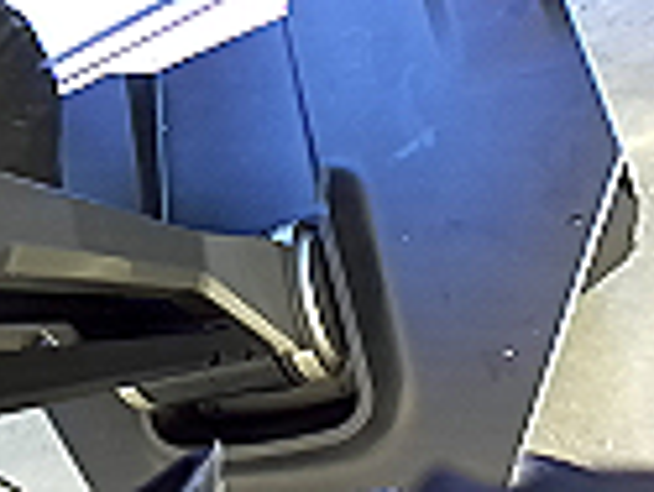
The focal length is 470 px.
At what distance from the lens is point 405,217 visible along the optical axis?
1.288 ft

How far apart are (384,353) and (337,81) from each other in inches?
9.65

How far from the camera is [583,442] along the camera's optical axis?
0.611 meters

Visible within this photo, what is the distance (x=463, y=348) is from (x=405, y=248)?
88 mm

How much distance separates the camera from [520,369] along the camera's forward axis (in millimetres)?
354

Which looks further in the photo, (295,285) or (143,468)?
(143,468)

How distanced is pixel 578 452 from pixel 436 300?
392mm

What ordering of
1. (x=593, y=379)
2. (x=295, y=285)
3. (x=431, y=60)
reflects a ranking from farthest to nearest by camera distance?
(x=593, y=379), (x=431, y=60), (x=295, y=285)

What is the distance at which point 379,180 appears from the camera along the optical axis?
0.404 metres

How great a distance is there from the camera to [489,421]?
0.354 meters

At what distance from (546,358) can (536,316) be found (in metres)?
0.030

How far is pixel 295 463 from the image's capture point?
1.246ft

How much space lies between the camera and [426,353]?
371mm

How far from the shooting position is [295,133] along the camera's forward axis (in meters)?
0.449

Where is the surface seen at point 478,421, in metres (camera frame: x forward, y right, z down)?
(0.356, 0.112, 0.130)

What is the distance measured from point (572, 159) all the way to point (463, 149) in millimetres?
80

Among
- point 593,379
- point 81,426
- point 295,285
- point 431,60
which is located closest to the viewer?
point 295,285

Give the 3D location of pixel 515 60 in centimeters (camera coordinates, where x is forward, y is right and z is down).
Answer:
(38.7, 15.1, -14.9)

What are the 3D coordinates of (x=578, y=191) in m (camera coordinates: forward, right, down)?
(0.360, 0.186, -0.041)

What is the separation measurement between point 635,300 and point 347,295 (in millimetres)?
423

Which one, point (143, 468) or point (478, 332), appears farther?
point (143, 468)

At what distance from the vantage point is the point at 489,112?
15.26 inches

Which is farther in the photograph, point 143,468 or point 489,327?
point 143,468
